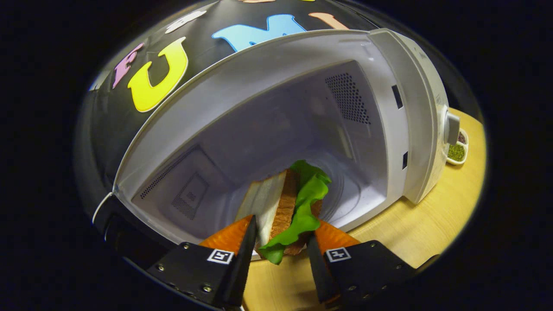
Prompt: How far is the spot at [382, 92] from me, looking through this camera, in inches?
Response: about 2.9 in

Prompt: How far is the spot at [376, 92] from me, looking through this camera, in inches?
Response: about 3.0 in

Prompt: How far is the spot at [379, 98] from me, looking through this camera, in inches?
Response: about 3.1 in

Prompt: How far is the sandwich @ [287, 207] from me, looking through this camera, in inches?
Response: about 4.2 in

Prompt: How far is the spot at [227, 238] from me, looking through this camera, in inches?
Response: about 3.2 in

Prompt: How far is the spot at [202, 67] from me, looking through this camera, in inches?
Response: about 11.5 in

